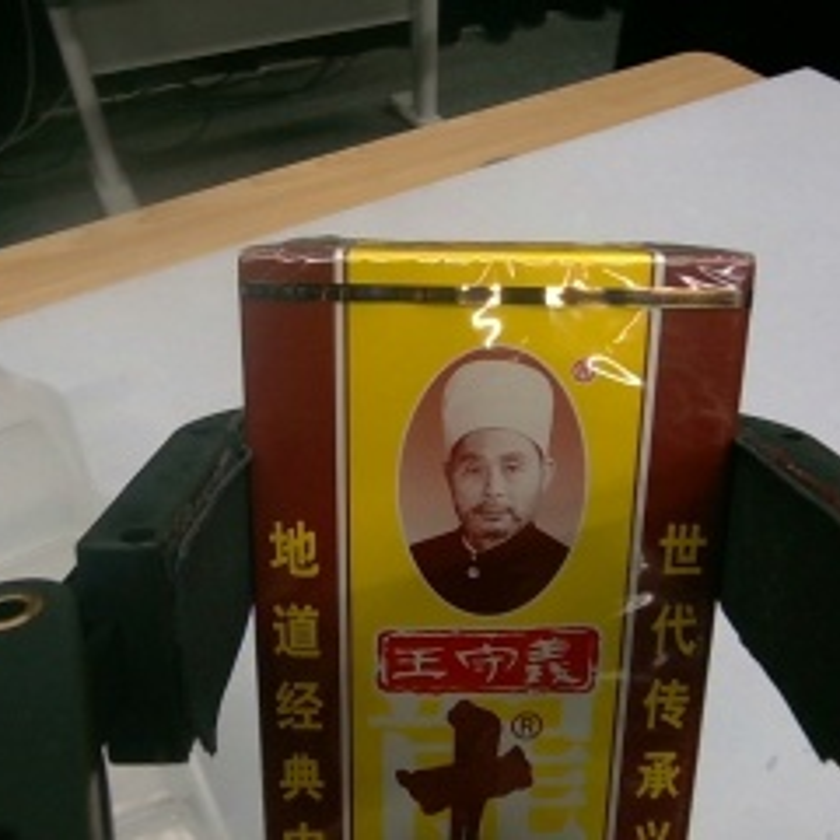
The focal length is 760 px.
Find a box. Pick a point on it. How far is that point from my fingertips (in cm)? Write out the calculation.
Where the fingertips would meet: at (474, 470), depth ≈ 11.4 cm
Box: at (495, 379), depth ≈ 8.9 cm
Ahead = object depth - fingertip depth = 8.9 - 11.4 = -2.5 cm
Right of the fingertips ≈ 0.0 cm
Down from the fingertips ≈ -1.2 cm
Straight-line distance = sqrt(ahead^2 + right^2 + down^2) = sqrt((-2.5)^2 + 0.0^2 + (-1.2)^2) = 2.8 cm
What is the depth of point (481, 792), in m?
0.100
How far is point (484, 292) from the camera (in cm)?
8.6
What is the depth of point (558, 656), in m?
0.095
